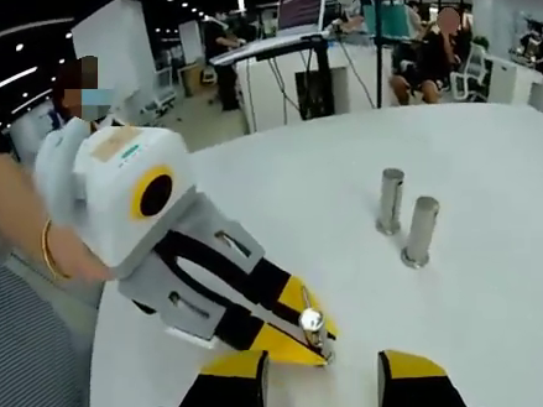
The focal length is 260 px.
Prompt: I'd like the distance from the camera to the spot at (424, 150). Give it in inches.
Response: 13.9 inches

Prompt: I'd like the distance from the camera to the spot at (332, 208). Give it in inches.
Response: 11.3 inches

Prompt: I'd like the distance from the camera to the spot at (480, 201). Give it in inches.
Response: 9.6 inches

